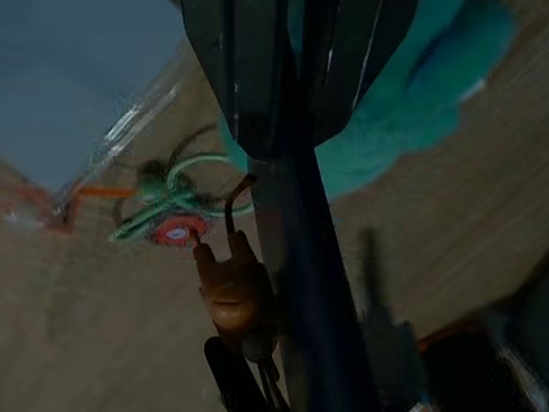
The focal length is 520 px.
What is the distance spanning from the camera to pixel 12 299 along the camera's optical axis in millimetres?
268

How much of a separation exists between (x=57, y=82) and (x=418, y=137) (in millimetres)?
128

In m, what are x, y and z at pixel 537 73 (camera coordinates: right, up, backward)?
(0.113, 0.057, -0.229)

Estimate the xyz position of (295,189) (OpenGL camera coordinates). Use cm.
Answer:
(0.3, 0.3, -8.5)

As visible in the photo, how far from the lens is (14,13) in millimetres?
160

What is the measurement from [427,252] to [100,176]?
0.637 feet

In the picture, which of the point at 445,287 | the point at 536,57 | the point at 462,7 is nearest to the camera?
the point at 462,7

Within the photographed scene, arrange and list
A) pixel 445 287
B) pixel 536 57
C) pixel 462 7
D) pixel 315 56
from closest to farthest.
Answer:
pixel 315 56 → pixel 462 7 → pixel 536 57 → pixel 445 287

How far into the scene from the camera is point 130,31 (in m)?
0.171

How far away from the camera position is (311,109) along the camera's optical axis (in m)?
0.087

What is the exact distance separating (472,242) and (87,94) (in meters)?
0.237

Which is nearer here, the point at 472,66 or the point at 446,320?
the point at 472,66

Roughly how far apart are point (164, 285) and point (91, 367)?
10.0 centimetres

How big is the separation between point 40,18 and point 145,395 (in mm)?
301

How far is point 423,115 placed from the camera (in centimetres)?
17.1

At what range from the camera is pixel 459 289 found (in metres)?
0.355

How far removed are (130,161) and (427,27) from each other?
0.414ft

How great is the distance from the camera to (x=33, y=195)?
0.711 ft

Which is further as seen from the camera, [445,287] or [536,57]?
[445,287]

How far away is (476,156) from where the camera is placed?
0.855 ft

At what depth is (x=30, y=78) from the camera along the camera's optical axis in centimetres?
17.4

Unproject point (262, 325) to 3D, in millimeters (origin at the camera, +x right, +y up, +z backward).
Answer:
(-3, -26, -110)
